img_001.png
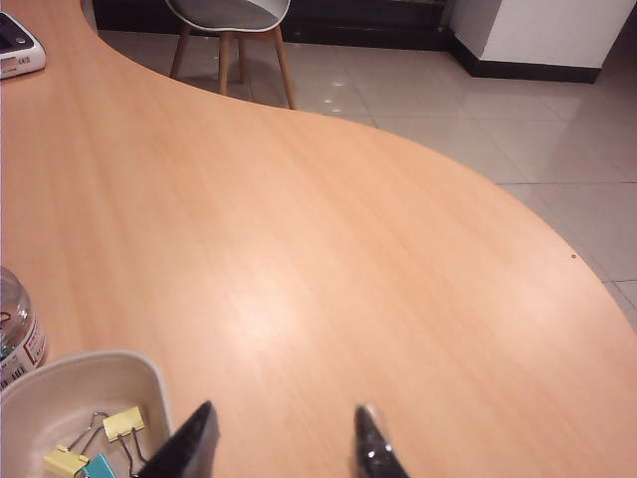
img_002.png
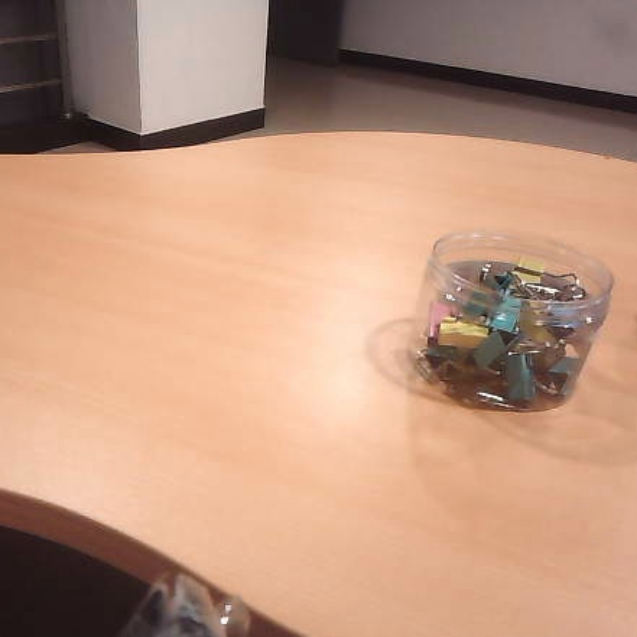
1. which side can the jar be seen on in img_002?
Right.
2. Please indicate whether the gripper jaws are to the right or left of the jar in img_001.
Right.
